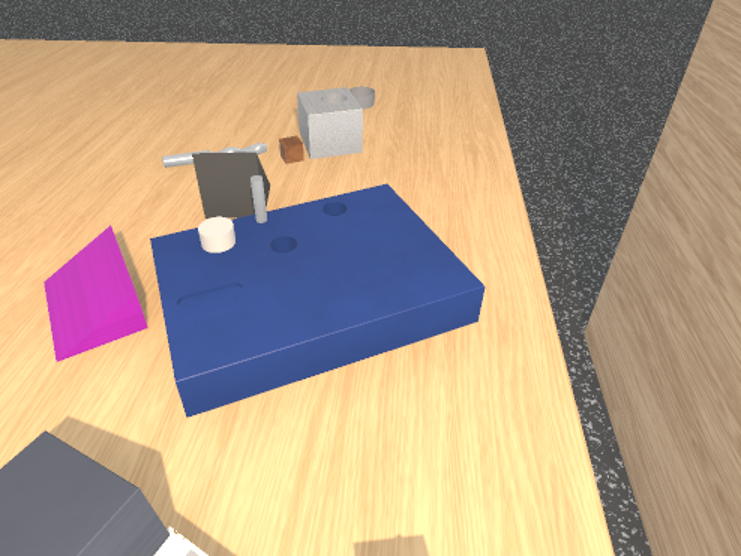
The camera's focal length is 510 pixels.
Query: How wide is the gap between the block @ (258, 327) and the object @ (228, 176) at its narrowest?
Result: ~42 mm
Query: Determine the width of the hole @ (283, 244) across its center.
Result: ~21 mm
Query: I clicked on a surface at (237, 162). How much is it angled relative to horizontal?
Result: ~90°
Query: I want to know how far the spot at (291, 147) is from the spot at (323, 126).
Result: ~41 mm
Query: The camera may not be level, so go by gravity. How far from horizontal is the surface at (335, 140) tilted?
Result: ~90°
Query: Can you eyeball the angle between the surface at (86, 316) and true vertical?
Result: ~61°
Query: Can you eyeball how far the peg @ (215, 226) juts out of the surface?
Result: ~15 mm
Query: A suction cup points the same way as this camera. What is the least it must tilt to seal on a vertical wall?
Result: ~41°
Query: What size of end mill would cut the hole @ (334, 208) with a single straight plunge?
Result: ~21 mm
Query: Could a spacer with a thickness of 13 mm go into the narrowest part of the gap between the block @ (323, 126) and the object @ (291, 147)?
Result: no
